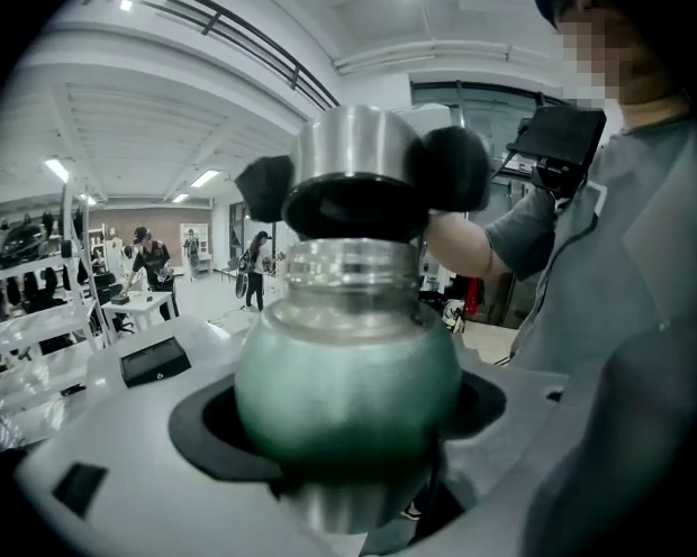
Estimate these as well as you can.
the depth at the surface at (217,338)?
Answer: 0.65 metres
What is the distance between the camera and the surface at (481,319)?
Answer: 2.69 metres
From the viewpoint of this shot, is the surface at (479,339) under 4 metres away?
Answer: yes
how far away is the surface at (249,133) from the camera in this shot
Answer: 1.67 metres
